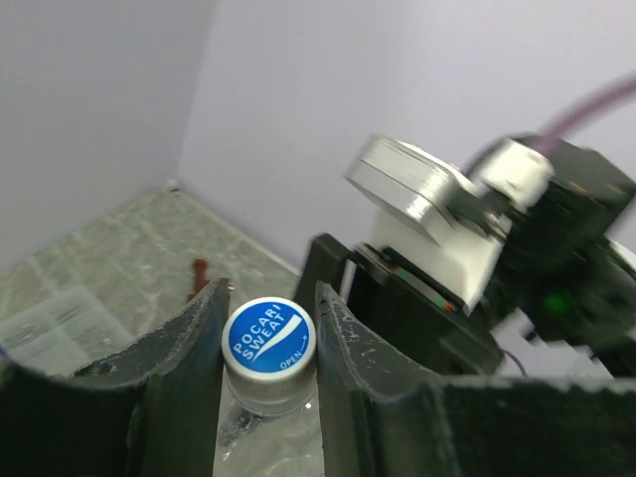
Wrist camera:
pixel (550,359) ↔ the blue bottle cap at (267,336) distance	0.878 metres
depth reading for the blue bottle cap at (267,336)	0.126 metres
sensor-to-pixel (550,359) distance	0.846 metres
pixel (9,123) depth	0.513 metres
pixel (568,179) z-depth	0.209 metres
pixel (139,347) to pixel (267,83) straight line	0.771 metres
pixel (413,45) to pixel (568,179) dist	0.542 metres
